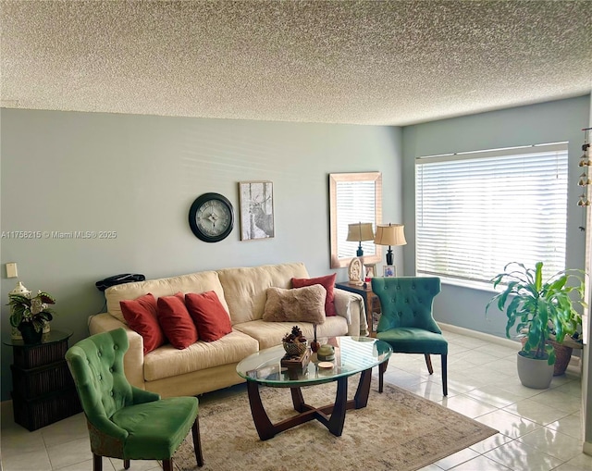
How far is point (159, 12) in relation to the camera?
210cm

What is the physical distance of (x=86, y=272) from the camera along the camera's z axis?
4355 millimetres

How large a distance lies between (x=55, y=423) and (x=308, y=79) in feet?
10.4

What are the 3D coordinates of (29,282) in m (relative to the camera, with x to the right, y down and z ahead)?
(-2.19, 0.39, 4.10)

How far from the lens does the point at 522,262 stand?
5047 millimetres

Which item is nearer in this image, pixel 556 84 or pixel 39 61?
pixel 39 61

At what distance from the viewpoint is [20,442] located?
139 inches

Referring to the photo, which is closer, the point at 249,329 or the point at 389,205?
the point at 249,329

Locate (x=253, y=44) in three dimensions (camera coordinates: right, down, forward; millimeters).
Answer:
(-218, -987, 2590)

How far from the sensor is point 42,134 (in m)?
4.12

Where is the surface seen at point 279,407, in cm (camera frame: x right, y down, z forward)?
(-13, 134, 390)

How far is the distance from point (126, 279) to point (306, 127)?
2544 millimetres

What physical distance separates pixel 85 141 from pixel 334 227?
2802 millimetres

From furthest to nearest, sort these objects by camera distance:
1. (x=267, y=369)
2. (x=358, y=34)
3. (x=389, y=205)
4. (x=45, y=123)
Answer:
(x=389, y=205), (x=45, y=123), (x=267, y=369), (x=358, y=34)

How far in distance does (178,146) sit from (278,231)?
141 cm

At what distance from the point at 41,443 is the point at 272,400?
1693 mm

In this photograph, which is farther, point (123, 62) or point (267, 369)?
point (267, 369)

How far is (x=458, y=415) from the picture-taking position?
3.72 meters

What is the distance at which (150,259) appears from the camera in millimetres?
4672

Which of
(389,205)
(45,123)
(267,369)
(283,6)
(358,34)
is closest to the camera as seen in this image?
(283,6)

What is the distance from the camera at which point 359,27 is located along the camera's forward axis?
2.36 metres

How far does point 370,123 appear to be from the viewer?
589 centimetres

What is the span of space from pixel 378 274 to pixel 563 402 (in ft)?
9.11
